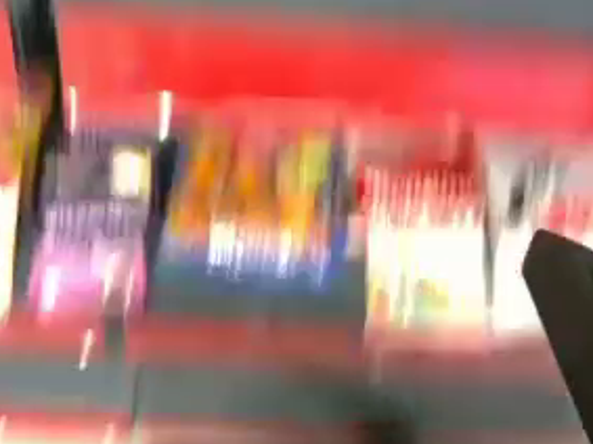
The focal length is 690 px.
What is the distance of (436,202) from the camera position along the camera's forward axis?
702 mm

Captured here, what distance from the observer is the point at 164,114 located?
11.39 inches

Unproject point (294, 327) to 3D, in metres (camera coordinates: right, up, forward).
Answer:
(-0.004, -0.104, 0.673)

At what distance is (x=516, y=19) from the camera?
11.30 inches

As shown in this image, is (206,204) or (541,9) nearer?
(541,9)

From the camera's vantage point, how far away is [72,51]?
0.26m

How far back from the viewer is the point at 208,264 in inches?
26.30

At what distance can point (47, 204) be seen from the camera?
2.124 feet

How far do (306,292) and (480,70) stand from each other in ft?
1.39

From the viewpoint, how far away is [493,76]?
28.7 cm

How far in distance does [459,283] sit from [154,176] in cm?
32.0

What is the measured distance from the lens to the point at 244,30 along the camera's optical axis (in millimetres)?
265

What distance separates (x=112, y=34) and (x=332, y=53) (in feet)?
0.28

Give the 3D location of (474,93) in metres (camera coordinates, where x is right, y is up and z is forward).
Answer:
(0.070, 0.051, 0.292)

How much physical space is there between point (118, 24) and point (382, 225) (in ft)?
1.52

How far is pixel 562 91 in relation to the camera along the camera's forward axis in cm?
29.5

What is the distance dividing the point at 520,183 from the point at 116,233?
40.4 cm

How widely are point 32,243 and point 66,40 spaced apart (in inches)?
16.70

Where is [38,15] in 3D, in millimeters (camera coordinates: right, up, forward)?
(-100, 80, 261)

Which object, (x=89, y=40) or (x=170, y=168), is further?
(x=170, y=168)
